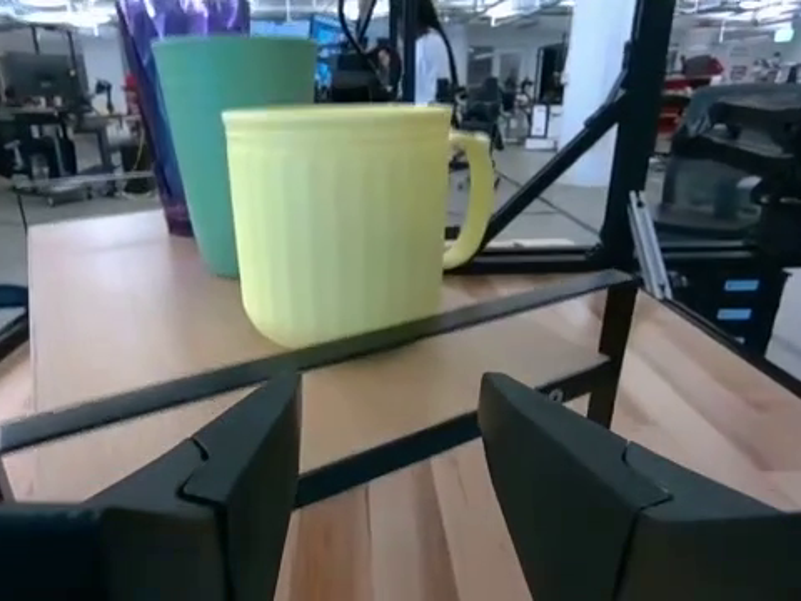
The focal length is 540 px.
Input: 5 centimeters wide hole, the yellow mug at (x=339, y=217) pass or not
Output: No
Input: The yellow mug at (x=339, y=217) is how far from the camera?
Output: Around 17.1 centimeters
